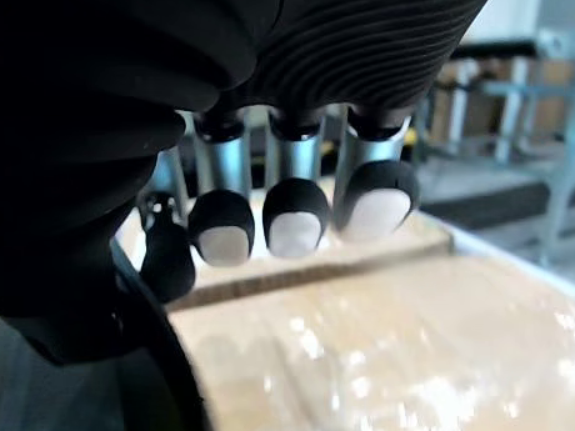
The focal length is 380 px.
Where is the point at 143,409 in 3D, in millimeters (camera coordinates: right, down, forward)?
(-49, 66, 118)

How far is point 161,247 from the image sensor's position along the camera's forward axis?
0.394ft

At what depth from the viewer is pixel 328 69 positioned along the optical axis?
3.40 inches

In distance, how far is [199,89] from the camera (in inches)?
2.52

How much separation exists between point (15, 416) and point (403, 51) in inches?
7.08

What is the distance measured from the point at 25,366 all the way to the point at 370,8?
0.177 m

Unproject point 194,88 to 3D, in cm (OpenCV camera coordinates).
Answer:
(-1.5, -2.1, 6.3)

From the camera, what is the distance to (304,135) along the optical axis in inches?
4.99

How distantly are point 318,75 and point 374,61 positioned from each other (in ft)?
0.039

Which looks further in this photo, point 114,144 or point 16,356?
point 16,356

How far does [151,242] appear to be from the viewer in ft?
0.400

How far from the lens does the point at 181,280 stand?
115 mm

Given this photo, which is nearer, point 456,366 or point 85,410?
point 85,410

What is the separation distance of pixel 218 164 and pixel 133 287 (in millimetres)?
62

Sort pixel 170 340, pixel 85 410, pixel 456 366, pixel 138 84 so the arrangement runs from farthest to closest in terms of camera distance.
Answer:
pixel 456 366, pixel 85 410, pixel 170 340, pixel 138 84

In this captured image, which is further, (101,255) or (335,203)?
(335,203)

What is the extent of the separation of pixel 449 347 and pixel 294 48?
118 mm

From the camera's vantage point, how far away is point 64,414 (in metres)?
0.128

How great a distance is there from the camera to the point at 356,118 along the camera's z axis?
112 millimetres

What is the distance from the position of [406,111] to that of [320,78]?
0.097ft

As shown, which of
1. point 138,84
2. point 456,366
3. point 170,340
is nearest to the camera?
point 138,84

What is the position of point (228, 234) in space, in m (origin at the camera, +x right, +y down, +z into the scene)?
(-0.020, 0.006, 0.126)

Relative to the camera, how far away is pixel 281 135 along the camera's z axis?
130 mm
